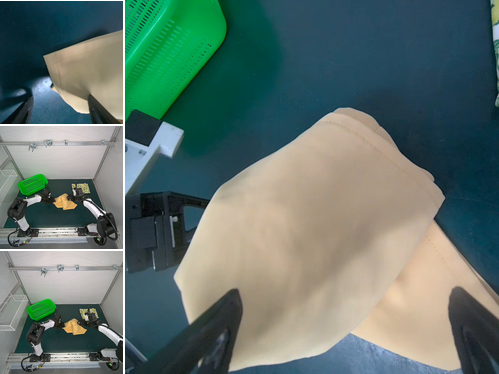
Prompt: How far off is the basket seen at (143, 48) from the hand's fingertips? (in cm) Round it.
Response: 43

